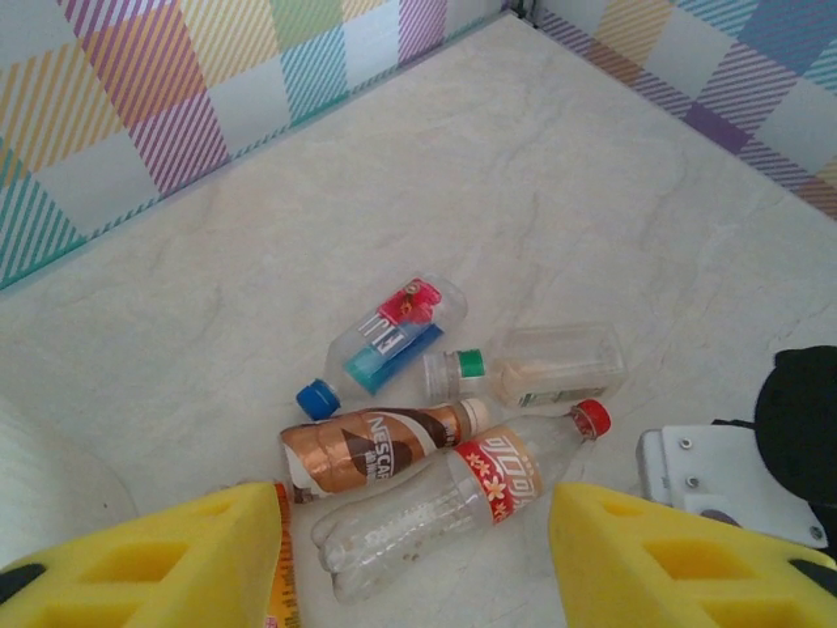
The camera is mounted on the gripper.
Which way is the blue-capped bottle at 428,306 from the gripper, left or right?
right

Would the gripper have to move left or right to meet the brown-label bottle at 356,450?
left

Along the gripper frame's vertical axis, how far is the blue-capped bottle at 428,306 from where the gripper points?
0.110 m down

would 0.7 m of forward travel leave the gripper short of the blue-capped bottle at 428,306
No

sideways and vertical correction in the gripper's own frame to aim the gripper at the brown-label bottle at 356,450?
0.039 m left, then 0.174 m down

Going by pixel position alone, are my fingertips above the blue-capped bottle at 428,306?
No

